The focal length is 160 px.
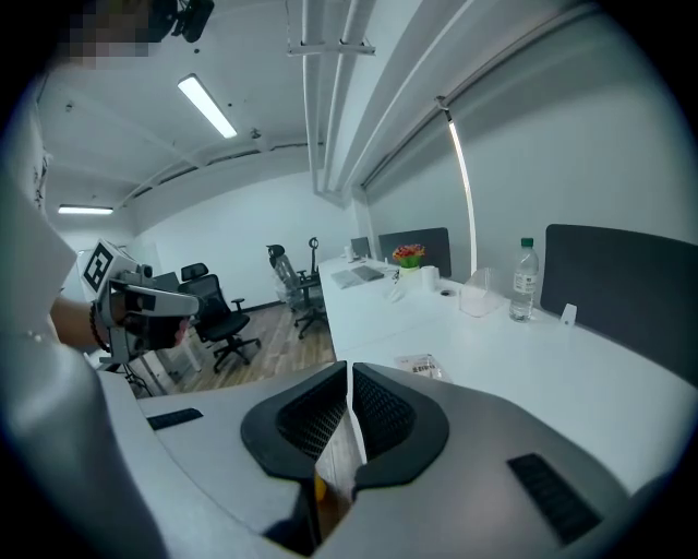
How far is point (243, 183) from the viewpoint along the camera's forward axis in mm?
2609

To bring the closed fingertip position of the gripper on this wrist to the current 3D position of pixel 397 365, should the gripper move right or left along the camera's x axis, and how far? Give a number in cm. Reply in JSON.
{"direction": "right", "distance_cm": 10.5}

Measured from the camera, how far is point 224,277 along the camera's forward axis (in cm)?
289.5

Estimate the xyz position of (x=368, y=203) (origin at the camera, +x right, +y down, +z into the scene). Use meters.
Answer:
(0.273, -1.196, 2.331)

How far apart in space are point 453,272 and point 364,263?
0.83m

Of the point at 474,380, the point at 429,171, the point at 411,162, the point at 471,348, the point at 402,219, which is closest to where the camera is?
the point at 474,380

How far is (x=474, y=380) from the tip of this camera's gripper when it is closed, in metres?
0.30

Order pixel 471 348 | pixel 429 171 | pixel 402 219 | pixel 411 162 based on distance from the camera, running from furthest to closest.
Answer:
pixel 402 219
pixel 411 162
pixel 429 171
pixel 471 348

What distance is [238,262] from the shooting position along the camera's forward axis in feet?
9.51

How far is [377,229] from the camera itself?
222.6 cm

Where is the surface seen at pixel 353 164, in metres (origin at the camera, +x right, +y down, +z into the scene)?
(0.052, -1.533, 1.862)

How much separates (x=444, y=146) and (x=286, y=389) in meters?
1.27

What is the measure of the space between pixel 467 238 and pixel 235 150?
424.3cm

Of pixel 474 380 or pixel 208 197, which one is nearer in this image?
pixel 474 380

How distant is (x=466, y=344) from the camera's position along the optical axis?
0.33 meters

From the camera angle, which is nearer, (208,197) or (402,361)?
(402,361)

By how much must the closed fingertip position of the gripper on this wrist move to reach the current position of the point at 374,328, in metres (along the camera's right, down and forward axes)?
(0.083, 0.085, 0.387)

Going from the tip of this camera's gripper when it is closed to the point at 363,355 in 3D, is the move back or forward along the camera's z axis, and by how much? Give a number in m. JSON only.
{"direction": "forward", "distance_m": 0.280}

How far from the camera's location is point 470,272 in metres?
0.88

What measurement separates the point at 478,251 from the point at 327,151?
5.745ft

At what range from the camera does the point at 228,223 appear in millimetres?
2701

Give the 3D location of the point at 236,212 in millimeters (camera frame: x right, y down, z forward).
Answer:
(-2205, -1375, 2691)

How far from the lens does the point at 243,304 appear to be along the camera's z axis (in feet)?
10.14

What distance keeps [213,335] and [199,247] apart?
2.51 metres

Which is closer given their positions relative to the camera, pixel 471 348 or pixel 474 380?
pixel 474 380

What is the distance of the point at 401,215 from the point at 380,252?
853 millimetres

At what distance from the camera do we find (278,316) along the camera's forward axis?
272.9 centimetres
